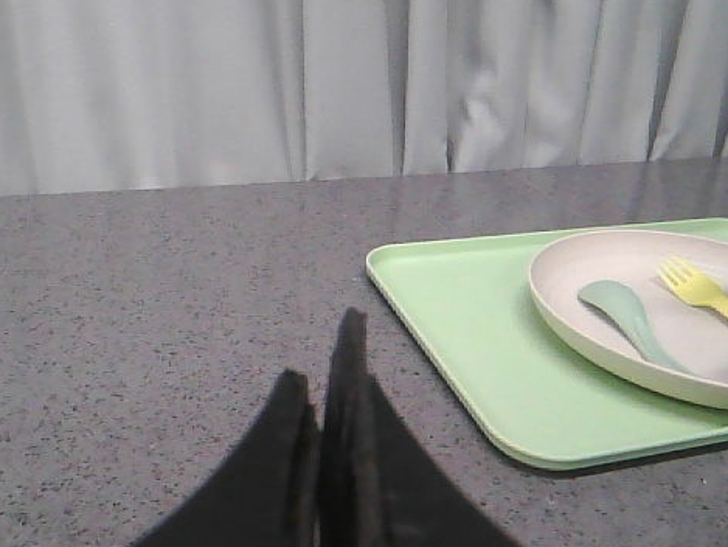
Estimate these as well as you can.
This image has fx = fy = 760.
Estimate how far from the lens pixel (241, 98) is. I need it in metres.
I'd say 0.737 metres.
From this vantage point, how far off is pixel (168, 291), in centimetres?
It's 55.3 centimetres away.
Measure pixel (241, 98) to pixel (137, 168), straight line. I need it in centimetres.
Estimated: 12.3 centimetres.
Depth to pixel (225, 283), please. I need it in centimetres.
56.9 centimetres, roughly.
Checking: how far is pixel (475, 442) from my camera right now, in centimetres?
Depth: 41.6 centimetres.
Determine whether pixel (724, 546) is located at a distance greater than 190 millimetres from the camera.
Yes
